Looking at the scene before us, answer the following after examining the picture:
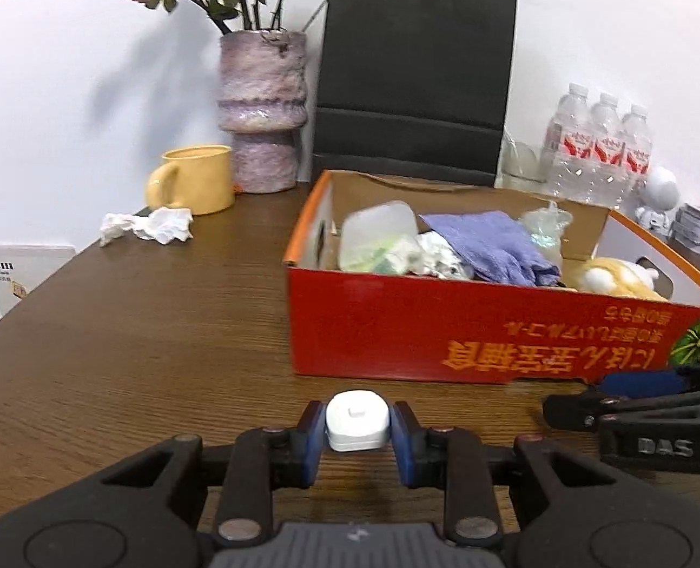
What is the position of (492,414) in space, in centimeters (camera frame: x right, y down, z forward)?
(8.2, 7.4, 21.3)

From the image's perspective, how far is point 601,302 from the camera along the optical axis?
19.9 cm

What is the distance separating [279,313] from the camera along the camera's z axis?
0.296 metres

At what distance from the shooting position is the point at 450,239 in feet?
1.139

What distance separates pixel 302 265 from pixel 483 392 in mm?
131

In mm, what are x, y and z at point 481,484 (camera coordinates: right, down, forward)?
(26, 39, 70)

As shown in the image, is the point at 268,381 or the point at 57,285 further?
the point at 57,285

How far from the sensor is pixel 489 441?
19.5 centimetres

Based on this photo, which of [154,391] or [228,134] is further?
[228,134]

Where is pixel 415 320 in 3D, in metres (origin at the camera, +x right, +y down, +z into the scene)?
(0.034, 0.019, 0.211)

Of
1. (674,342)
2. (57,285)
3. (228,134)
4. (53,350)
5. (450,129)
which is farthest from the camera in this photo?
(228,134)

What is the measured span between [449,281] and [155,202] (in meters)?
0.373

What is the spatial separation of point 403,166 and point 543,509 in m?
0.515

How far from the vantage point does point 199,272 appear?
35.1 cm

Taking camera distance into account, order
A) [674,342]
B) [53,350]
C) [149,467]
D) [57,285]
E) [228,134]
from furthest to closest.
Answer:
[228,134] > [57,285] > [53,350] > [674,342] > [149,467]

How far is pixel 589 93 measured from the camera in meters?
0.546

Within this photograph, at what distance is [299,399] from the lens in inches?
8.61

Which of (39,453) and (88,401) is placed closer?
(39,453)

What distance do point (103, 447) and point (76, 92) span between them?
2.549 ft

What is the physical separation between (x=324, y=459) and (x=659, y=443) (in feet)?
0.492

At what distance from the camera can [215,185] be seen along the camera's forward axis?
1.585 ft

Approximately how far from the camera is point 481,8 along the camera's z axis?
42.6 cm

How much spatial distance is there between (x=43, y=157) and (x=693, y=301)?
1.106 meters
